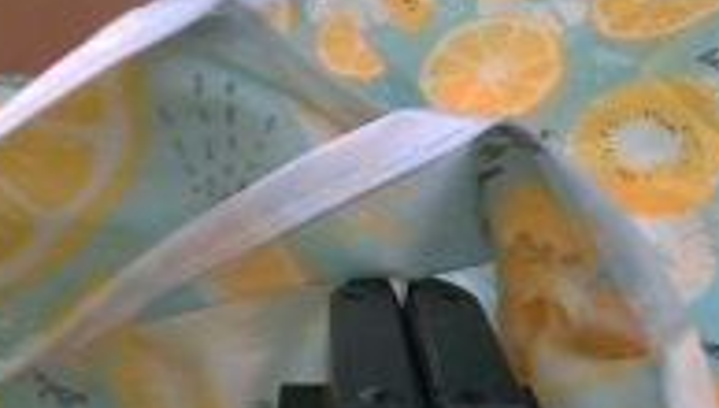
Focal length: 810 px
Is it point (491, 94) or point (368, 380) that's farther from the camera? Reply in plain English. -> Point (491, 94), it's more distant.
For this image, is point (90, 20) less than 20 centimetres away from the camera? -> nope
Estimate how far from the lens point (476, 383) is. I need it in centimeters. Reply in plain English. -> Estimated at 8.1 centimetres.
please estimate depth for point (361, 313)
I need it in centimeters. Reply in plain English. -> Around 9.9 centimetres.
